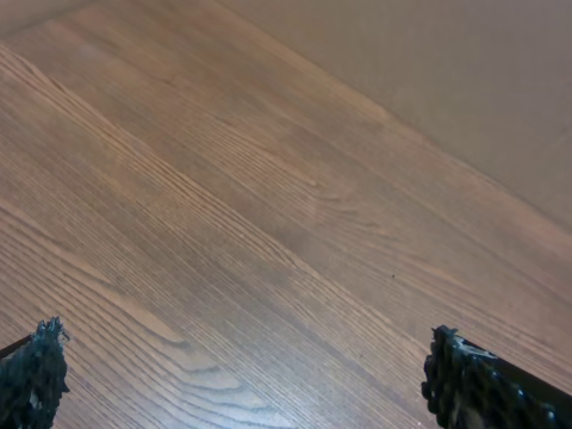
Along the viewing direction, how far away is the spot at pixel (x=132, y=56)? 22.5 inches.
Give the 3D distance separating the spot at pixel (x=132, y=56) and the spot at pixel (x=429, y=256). 20.6 inches.
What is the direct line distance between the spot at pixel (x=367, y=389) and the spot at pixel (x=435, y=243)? 9.6 inches.
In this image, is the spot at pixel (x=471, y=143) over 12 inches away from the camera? Yes.
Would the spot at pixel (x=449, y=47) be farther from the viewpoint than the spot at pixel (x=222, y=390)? Yes.
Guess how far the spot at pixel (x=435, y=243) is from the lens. 22.3 inches.
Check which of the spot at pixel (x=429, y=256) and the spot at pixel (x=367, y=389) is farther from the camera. The spot at pixel (x=429, y=256).
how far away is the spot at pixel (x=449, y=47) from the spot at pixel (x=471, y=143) 6.5 inches.
